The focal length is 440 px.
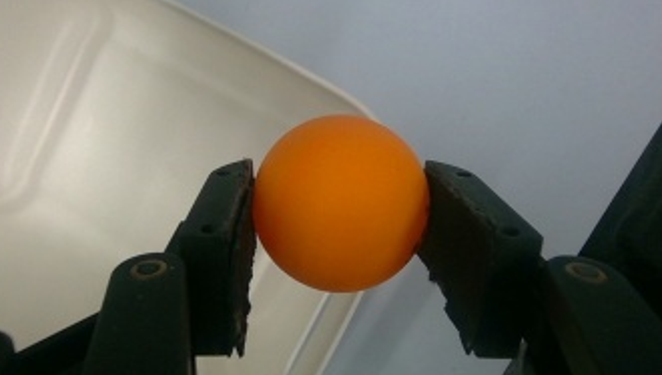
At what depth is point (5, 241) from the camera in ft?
0.963

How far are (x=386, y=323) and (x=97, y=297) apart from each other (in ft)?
0.695

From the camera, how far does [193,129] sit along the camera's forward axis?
296mm

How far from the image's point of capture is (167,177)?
0.303 m

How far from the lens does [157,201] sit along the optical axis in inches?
12.04

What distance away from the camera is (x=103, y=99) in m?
0.294

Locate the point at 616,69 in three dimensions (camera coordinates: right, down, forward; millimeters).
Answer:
(177, -74, 278)

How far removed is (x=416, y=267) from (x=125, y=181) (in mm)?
214

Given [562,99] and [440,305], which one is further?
[440,305]

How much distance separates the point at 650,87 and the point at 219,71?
0.273 metres

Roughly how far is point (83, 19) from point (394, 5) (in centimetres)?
20.9

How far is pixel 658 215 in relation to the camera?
0.393 meters

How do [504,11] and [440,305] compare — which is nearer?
[504,11]

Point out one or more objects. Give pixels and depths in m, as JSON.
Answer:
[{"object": "white bin", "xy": [27, 159], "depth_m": 0.294}, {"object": "pale table", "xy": [478, 39], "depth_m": 0.282}]

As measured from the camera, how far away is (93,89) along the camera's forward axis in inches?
11.49

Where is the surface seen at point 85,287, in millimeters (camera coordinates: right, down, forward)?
(-181, 74, 311)

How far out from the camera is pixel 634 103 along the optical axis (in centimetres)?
28.0
